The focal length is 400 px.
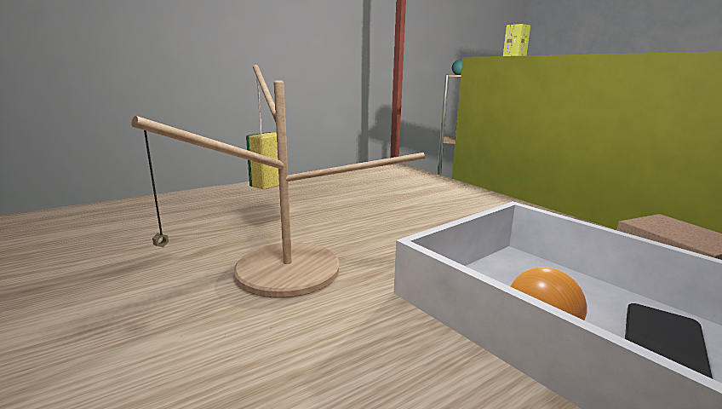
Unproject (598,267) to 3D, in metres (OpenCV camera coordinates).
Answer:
(0.329, 0.088, 0.552)

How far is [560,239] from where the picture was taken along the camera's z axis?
58.7 cm

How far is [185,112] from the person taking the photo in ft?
7.318

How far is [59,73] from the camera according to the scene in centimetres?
189.1

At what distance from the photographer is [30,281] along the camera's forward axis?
1.751ft

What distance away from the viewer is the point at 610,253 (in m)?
0.536

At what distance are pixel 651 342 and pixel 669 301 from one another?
114 mm

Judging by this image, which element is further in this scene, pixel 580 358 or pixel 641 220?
pixel 641 220

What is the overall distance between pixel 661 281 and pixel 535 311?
254 mm

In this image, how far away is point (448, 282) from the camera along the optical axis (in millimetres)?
440

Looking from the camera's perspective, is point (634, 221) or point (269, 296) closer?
point (269, 296)

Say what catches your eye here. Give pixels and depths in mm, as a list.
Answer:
- sponge (258, 170): 657 mm

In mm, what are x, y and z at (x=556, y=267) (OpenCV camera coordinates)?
(287, 93, 587)

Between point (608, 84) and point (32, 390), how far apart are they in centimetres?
115.9

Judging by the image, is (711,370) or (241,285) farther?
(241,285)

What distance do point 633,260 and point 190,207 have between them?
2.533ft

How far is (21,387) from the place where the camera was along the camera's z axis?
0.359 m

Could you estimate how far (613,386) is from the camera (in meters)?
0.320
